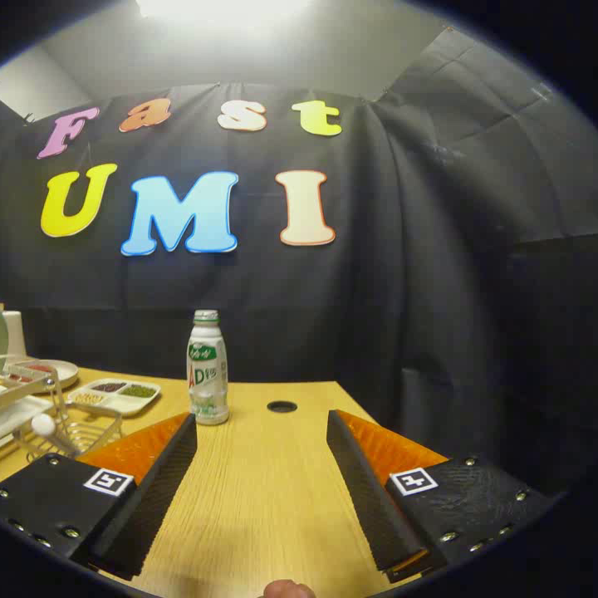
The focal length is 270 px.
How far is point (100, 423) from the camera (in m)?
0.322
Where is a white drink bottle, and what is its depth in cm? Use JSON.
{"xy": [208, 370], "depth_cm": 36.3}
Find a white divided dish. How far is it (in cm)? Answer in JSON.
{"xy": [115, 396], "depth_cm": 40.7}
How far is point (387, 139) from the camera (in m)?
0.703
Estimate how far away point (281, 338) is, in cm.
73.1
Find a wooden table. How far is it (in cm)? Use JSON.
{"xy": [261, 490], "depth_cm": 21.0}
